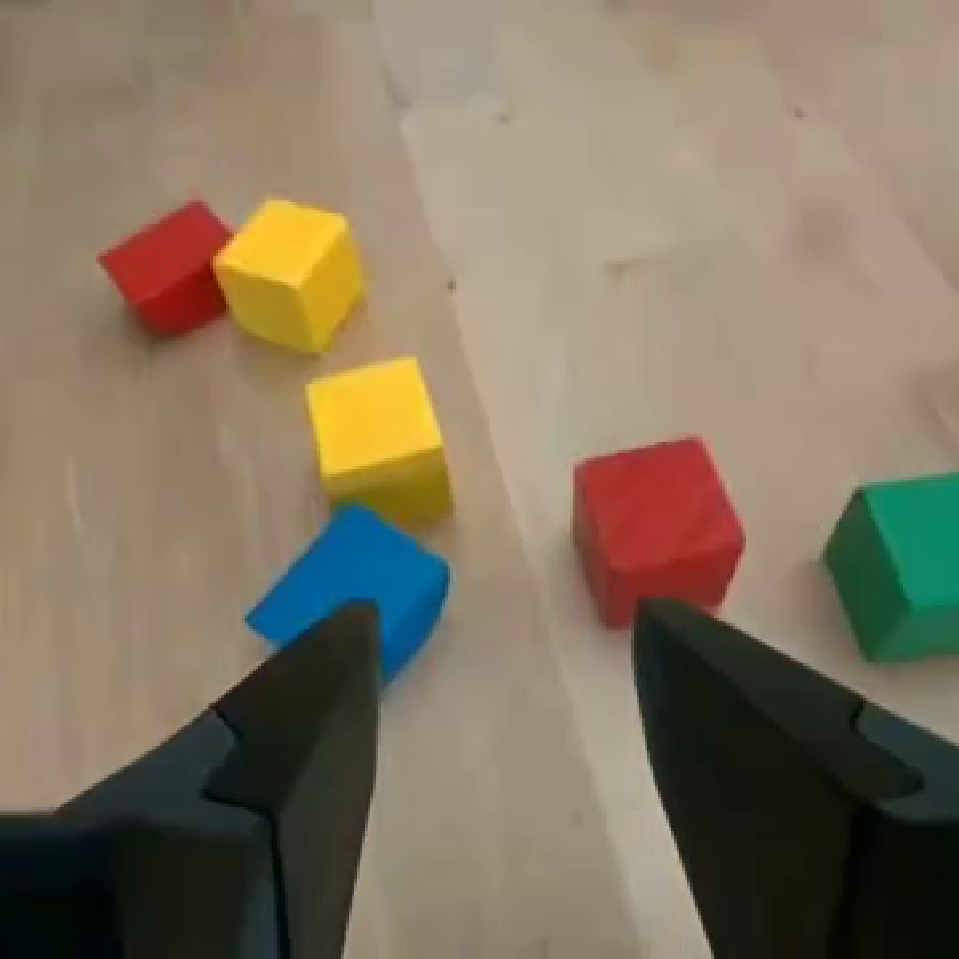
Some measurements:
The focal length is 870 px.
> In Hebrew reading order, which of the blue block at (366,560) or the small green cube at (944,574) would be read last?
the blue block
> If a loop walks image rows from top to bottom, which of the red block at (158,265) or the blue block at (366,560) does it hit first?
the red block
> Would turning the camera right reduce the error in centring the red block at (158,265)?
no
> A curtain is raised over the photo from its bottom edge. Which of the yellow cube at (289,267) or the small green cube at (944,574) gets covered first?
the small green cube
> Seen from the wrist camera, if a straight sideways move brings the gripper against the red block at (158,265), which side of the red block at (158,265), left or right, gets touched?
right
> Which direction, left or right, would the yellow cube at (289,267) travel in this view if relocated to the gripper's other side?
right
